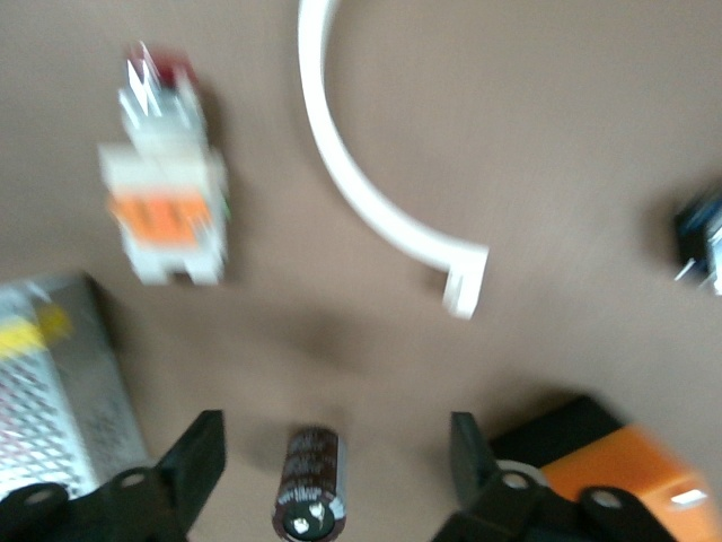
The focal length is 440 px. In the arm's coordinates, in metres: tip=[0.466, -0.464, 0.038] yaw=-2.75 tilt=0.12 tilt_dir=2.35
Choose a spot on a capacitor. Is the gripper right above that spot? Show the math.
Capacitor: pixel (310, 487)
Spot straight below the gripper: (338, 387)
Offset right in the image ~ -0.011 m
Offset up in the image ~ -0.021 m
Image right, in the arm's axes = (cos(yaw), sin(yaw)) = (cos(-2.75), sin(-2.75)) = (-0.924, -0.382)
Image up, in the arm's axes = (-sin(yaw), cos(yaw)) = (0.382, -0.924)
Move = offset right * image right + offset up * image up = -0.011 * (-0.924, -0.382) + (-0.021) * (0.382, -0.924) = (0.002, 0.024) m
Target = tip + move = (0.466, -0.464) + (0.002, 0.024) = (0.468, -0.440) m
Distance to move = sqrt(0.002**2 + 0.024**2) = 0.024 m
Lined up (within 0.02 m)? 0.024 >= 0.02, so no
